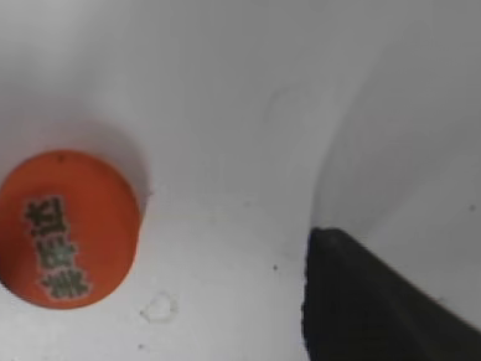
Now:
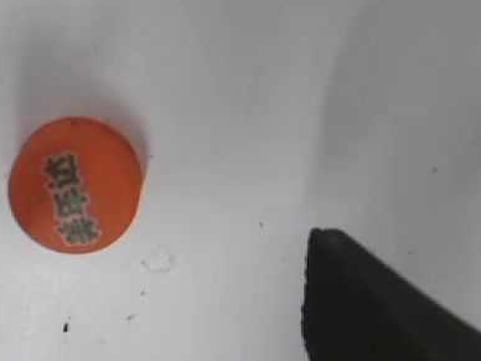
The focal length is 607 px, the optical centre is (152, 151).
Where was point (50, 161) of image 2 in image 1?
[31, 206]
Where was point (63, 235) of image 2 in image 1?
[48, 289]
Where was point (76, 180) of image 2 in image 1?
[62, 227]
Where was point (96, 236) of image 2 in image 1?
[86, 290]
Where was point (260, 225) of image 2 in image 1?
[276, 270]
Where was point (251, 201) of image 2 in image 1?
[265, 244]
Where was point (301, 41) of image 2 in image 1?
[326, 63]
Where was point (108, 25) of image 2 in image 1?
[99, 45]
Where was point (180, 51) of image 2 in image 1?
[183, 74]
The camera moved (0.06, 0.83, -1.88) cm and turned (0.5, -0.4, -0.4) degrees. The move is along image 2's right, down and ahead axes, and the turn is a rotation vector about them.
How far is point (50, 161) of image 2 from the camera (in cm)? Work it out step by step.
Same point in image 1: (31, 206)
Lens distortion: small
Corrected for the turn = (31, 206) rotated by (-0.5, 0.4, 0.4) degrees = (35, 210)
Shift in y = 210 − 161 = 49 px
Pixels from centre = 210 − 151 = 59 px
Depth = (focal length × move down − pixels from centre × move ahead) ÷ shift = (607 × 0.83 − 59 × (-1.88)) ÷ 49 = (503.81 − (-110.92)) ÷ 49 = 614.73 ÷ 49 = 12.5 cm
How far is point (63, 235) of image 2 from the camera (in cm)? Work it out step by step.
Same point in image 1: (48, 289)
Lens distortion: small
Corrected for the turn = (48, 289) rotated by (-0.5, 0.4, 0.4) degrees = (51, 294)
Shift in y = 294 − 235 = 59 px
Pixels from centre = 294 − 151 = 143 px
Depth = (focal length × move down − pixels from centre × move ahead) ÷ shift = (607 × 0.83 − 143 × (-1.88)) ÷ 59 = (503.81 − (-268.84)) ÷ 59 = 772.65 ÷ 59 = 13.1 cm
